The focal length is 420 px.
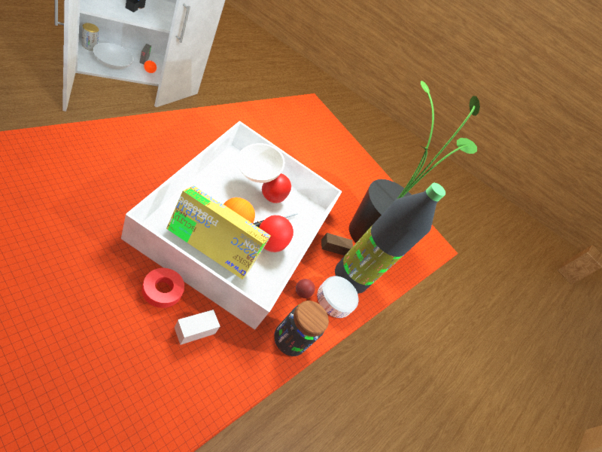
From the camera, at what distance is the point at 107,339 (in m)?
0.655

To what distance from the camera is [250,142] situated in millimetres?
1023

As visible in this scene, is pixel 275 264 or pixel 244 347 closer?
pixel 244 347

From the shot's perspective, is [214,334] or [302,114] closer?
[214,334]

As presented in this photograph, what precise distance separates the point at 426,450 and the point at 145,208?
4.762ft

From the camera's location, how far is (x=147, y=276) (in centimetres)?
72.5

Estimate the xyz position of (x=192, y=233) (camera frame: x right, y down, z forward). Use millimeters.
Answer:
(-207, 14, 791)

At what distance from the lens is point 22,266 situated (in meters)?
0.666

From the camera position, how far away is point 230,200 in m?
0.839

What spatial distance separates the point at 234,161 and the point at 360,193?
1.205ft

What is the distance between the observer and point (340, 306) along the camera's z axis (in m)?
0.846

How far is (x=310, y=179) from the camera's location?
101.8 centimetres

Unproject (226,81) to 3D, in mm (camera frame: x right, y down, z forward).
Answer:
(-449, -874, 2517)

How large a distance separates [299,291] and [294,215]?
21.1 centimetres

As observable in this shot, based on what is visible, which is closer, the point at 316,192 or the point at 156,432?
the point at 156,432

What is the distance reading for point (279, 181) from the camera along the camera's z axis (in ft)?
3.081

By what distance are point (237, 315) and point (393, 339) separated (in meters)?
1.269
